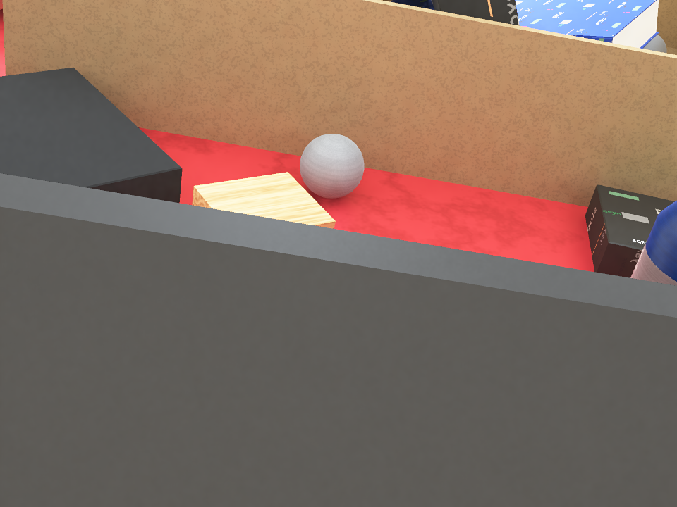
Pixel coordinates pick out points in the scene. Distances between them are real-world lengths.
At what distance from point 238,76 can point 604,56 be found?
245 millimetres

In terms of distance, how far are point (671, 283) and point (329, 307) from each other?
19.7cm

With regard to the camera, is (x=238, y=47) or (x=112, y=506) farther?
(x=238, y=47)

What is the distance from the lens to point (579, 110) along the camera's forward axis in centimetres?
61.9

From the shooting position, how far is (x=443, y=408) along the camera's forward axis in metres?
0.332

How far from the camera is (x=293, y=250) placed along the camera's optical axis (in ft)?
0.984

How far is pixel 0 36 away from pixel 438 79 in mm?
367

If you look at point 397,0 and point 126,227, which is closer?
point 126,227

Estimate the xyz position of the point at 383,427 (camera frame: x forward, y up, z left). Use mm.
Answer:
(339, -65, -17)

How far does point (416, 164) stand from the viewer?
649mm

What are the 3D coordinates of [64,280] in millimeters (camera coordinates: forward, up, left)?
(308, -9, 93)

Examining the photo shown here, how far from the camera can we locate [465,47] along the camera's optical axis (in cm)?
59.9

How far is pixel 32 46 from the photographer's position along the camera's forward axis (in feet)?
2.023

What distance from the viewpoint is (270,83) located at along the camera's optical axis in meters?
0.621

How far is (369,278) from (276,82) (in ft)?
1.139

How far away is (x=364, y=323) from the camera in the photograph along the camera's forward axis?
1.024 feet

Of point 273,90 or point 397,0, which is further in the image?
point 397,0

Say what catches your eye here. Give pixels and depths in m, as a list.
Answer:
- ball [331,165]: 0.580 m
